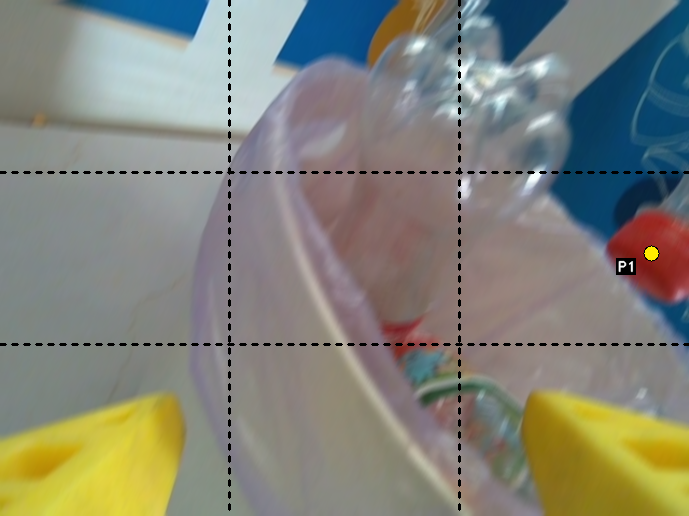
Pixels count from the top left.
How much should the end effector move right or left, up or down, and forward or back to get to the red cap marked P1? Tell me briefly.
The move is 4.0 inches to the right, 0.5 inches up and 2.3 inches forward.
